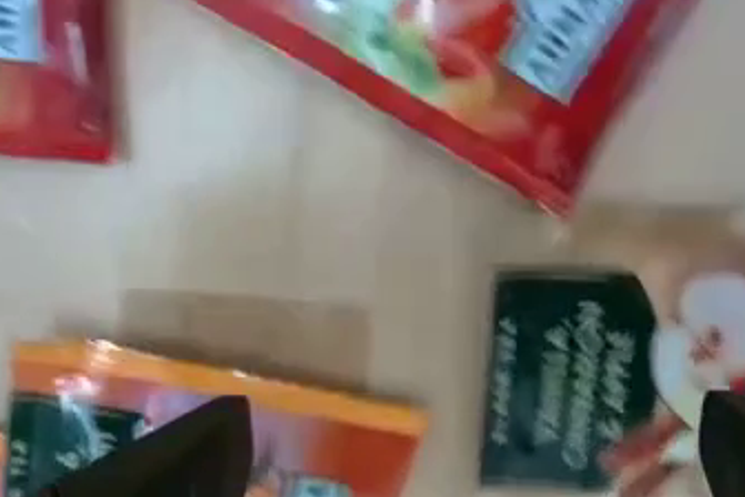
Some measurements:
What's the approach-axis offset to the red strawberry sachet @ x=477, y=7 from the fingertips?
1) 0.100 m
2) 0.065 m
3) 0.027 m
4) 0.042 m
3
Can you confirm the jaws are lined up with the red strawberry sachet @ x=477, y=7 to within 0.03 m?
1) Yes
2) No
2
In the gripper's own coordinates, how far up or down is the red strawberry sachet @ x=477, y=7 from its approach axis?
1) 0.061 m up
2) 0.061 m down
1
